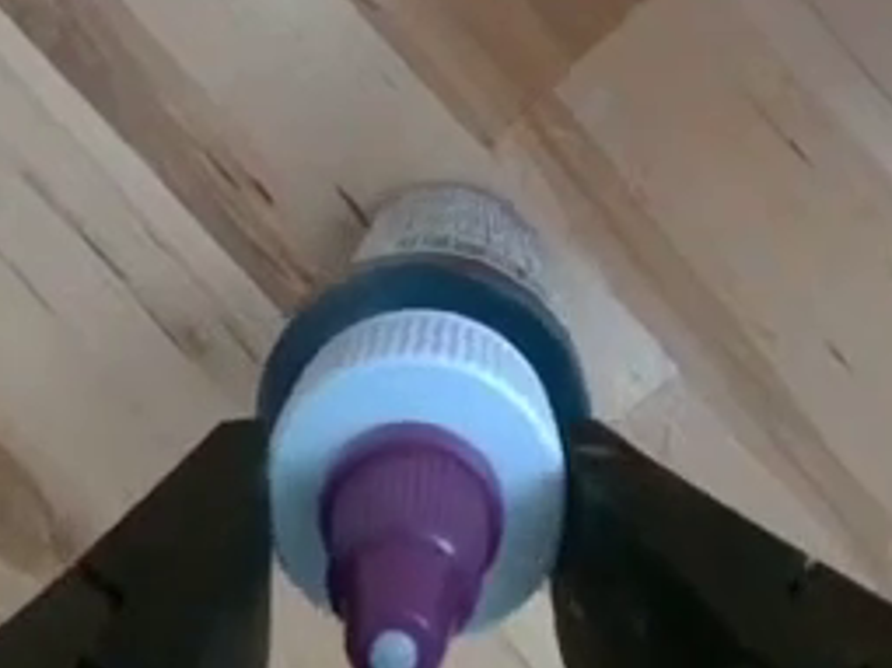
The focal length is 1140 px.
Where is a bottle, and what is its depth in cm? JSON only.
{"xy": [418, 480], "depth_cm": 9.2}
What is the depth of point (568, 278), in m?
0.189
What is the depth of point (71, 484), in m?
0.212
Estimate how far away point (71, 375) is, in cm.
20.7
